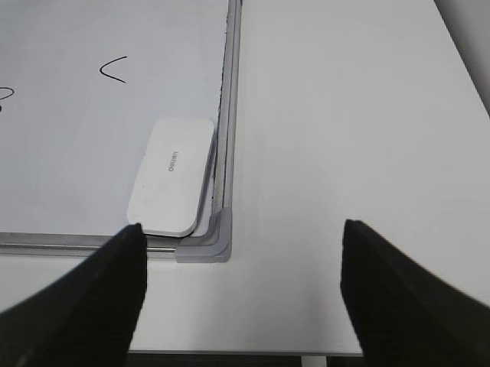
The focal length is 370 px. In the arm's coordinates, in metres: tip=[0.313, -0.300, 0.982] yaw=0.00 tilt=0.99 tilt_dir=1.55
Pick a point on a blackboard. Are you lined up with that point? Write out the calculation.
Blackboard: pixel (204, 246)
Going straight down, the gripper lands at: (231, 343)
Gap right in the image ≈ -0.024 m
Gap up in the image ≈ 0.076 m
Image right, in the arm's axes = (cos(yaw), sin(yaw)) = (cos(0.00), sin(0.00)) = (1.000, 0.000)
Image up, in the arm's axes = (-sin(yaw), cos(yaw)) = (0.000, 1.000)
Move = gap right * image right + gap up * image up = -0.024 * (1.000, 0.000) + 0.076 * (0.000, 1.000) = (-0.024, 0.076) m
Target = tip + move = (0.313, -0.300) + (-0.024, 0.076) = (0.289, -0.224) m
Distance to move = sqrt((-0.024)^2 + 0.076^2) = 0.080 m
Lined up (within 0.02 m)? 0.080 >= 0.02, so no
